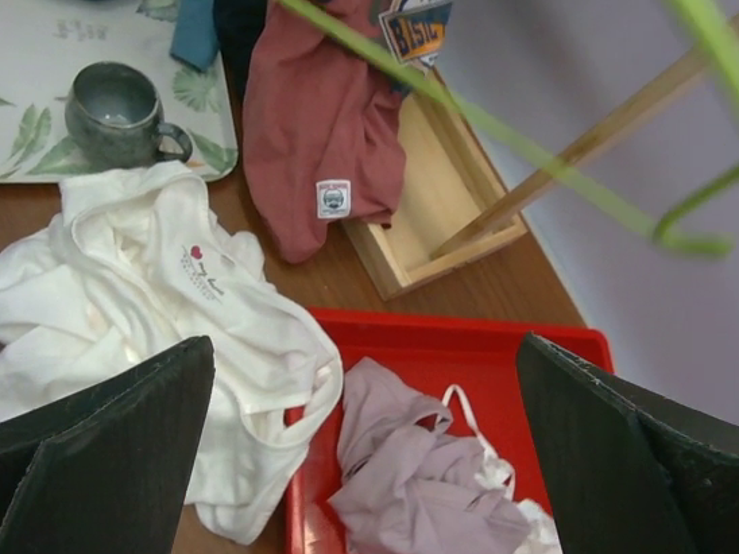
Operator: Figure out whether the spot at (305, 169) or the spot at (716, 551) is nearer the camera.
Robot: The spot at (716, 551).
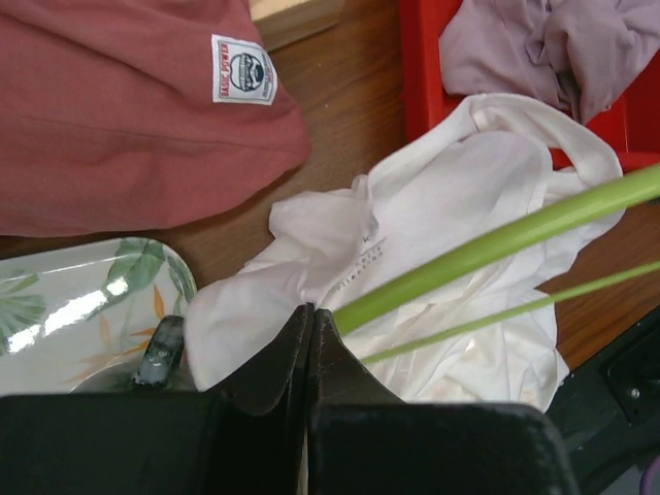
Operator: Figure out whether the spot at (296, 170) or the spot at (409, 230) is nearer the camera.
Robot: The spot at (409, 230).
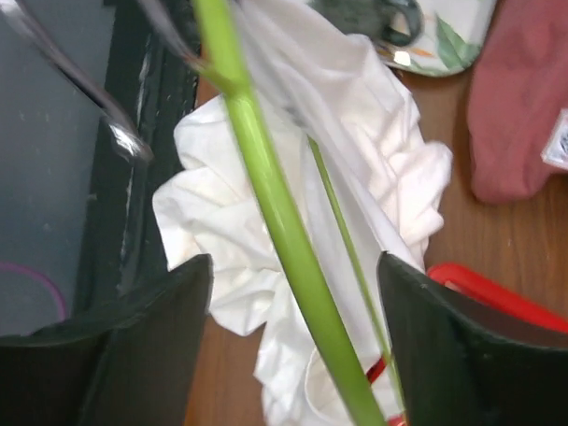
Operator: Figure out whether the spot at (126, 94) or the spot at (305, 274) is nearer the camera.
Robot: The spot at (305, 274).
